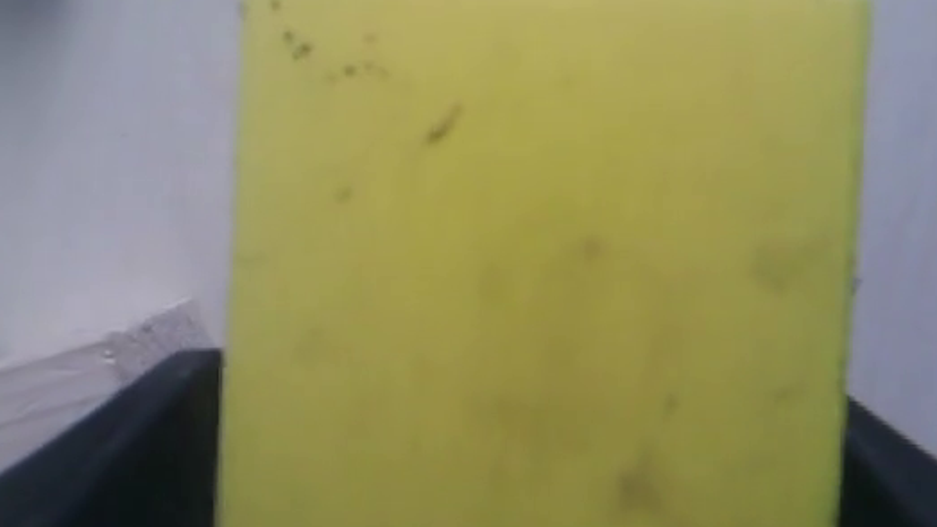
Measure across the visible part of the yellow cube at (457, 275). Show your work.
True span ≈ 5.8 cm
Endpoints: (234, 263), (849, 297)
Span in the image = √((849 - 234)² + (297 - 263)²) = 616 px
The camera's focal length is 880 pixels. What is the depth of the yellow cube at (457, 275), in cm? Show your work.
Depth = focal length × true span / span in the image = 880 × 5.8 / 616 = 8.3 cm
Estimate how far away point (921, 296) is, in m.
0.222
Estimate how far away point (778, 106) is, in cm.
8.3
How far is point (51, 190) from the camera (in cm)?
22.8
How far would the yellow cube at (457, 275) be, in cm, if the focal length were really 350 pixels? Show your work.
Depth = focal length × true span / span in the image = 350 × 5.8 / 616 = 3.3 cm
